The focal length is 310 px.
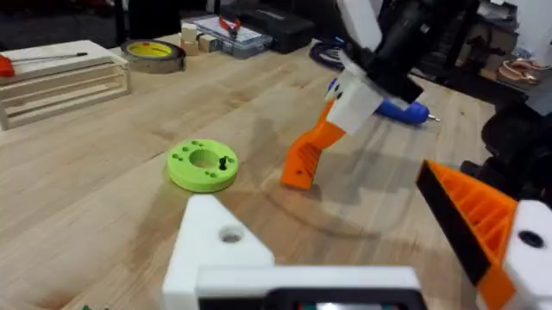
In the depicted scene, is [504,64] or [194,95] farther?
[504,64]

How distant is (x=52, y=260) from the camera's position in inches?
10.98

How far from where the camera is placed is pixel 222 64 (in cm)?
69.1

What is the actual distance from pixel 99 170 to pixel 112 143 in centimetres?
5.3

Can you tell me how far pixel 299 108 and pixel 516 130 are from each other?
0.34m

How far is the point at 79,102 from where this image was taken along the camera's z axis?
0.46 m

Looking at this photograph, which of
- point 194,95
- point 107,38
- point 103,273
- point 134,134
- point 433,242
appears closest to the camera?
point 103,273

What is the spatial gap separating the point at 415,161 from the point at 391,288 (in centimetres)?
49.7

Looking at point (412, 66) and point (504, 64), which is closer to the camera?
point (412, 66)

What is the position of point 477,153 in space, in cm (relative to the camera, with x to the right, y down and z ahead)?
(38.8, -0.9, 59.7)

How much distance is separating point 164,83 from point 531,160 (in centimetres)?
55.4

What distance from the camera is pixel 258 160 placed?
0.45 meters

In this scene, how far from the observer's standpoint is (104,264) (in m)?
0.29

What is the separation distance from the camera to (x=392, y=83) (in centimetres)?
28.8

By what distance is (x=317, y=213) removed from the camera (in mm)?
390

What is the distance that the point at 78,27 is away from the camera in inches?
108.28

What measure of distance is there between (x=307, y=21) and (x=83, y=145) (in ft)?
2.32

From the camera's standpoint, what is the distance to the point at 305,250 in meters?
0.34

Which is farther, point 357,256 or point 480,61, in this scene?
point 480,61

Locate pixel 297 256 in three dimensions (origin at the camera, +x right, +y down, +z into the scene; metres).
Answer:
(0.025, 0.104, 0.334)

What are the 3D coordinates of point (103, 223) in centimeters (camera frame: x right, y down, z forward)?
(-17.3, 6.7, 31.9)

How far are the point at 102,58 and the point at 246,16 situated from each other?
45.8 cm

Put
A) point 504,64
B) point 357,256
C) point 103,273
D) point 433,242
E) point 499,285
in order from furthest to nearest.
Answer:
1. point 504,64
2. point 433,242
3. point 357,256
4. point 103,273
5. point 499,285
